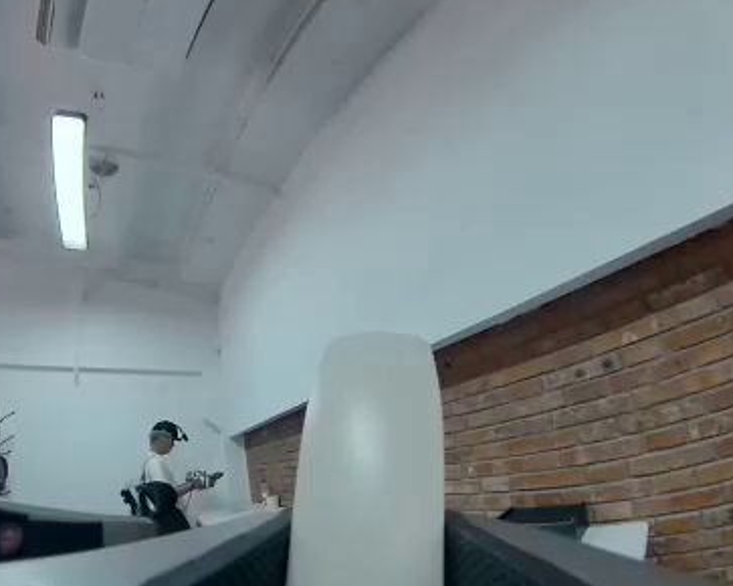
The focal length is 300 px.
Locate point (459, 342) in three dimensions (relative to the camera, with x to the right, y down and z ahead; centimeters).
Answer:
(35.2, 17.9, 111.5)

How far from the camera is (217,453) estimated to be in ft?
8.458

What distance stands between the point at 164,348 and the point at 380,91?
9.703 feet

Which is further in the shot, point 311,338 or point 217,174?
point 217,174

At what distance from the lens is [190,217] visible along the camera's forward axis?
99.03 inches

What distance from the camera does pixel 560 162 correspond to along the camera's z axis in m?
0.808

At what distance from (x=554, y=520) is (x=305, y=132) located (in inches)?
97.64

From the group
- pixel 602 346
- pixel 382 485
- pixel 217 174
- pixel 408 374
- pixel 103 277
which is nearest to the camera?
pixel 382 485

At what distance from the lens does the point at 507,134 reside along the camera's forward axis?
962 mm

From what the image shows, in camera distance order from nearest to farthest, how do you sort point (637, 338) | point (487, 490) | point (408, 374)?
point (408, 374) → point (637, 338) → point (487, 490)

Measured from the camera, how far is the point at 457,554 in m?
0.075

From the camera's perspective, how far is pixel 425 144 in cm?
126.4

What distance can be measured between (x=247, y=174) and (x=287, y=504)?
252.5cm

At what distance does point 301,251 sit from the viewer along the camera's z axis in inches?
76.62

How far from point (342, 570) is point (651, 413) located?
3.098 feet

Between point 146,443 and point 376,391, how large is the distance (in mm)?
3212

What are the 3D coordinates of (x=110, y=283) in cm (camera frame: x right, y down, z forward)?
(-271.0, -22.5, 275.0)

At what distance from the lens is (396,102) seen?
1479mm

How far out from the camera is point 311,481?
8.9 centimetres

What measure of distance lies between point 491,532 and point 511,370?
0.985 meters

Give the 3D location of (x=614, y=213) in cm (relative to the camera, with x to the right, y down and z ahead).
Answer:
(62.8, -23.5, 67.1)

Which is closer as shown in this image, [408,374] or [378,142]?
[408,374]

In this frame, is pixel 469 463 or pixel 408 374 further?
pixel 469 463
